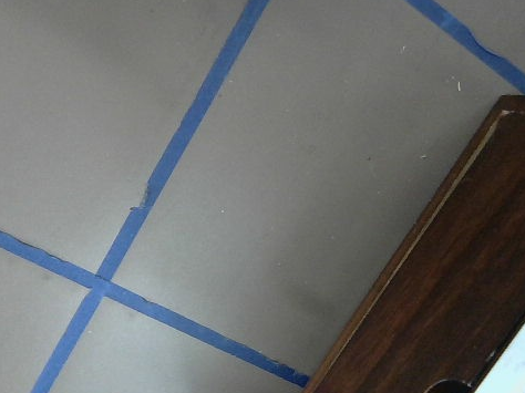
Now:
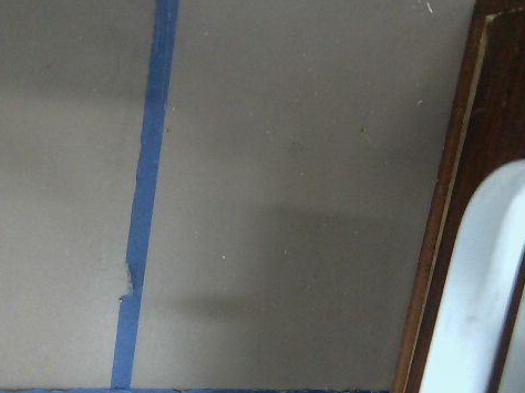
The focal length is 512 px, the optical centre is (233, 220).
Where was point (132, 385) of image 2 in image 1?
[112, 280]
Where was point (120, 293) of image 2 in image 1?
[132, 204]
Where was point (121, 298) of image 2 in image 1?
[132, 208]
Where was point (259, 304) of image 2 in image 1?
[234, 261]
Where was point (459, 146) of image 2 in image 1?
[440, 202]
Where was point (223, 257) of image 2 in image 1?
[221, 211]
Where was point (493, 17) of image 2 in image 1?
[507, 112]
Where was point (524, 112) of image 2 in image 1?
[495, 191]
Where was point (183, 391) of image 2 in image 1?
[148, 302]
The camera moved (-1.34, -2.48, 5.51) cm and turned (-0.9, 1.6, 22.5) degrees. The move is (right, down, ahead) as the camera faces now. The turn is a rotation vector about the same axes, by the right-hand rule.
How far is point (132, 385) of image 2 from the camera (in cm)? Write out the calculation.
In image 1: (112, 280)
Lens distortion: small
With the camera's turn undone = (112, 280) rotated by (0.9, -1.6, -22.5) degrees = (128, 317)
Parallax in y = 317 - 385 = -68 px
Pixels from centre = 317 - 220 = 97 px
Depth = (focal length * move down - pixels from centre * move ahead) / parallax = (512 * (-2.48) - 97 * 5.51) / (-68) = (-1269.76 - 534.47) / (-68) = -1804.23 / (-68) = 26.5 cm
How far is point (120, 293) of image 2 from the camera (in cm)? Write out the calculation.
In image 1: (132, 204)
Lens distortion: small
With the camera's turn undone = (132, 204) rotated by (0.9, -1.6, -22.5) degrees = (117, 239)
Parallax in y = 239 - 293 = -54 px
Pixels from centre = 239 - 220 = 19 px
Depth = (focal length * move down - pixels from centre * move ahead) / parallax = (512 * (-2.48) - 19 * 5.51) / (-54) = (-1269.76 - 104.69) / (-54) = -1374.45 / (-54) = 25.5 cm
